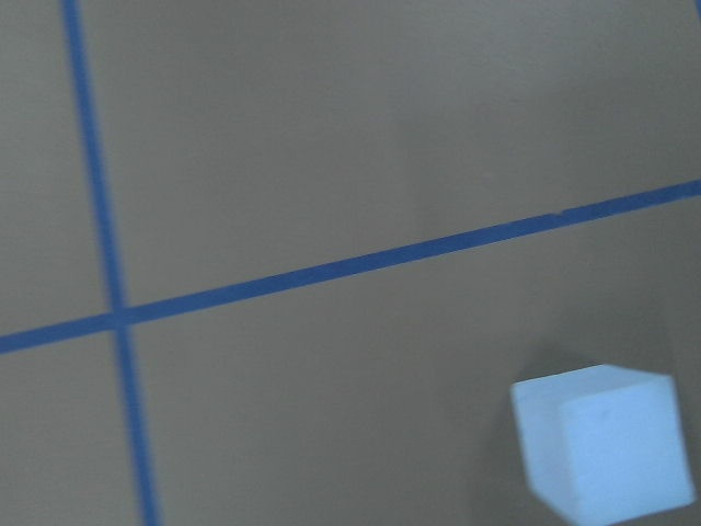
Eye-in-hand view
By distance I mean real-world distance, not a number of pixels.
The distance separating point (643, 77) and point (629, 454) is roughly 23.5 centimetres.
From where the picture was taken, point (383, 393) is about 30.1 centimetres away.
In this image, the depth of point (232, 398) is roughly 29.4 centimetres.
Measured in 3D, the distance from point (250, 453) to point (126, 121) is 20.8 centimetres.
Depth comparison of point (629, 454) and point (126, 121): the farther is point (126, 121).
In the real scene, point (345, 180) and point (232, 398) are separated by 14.5 centimetres, point to point.
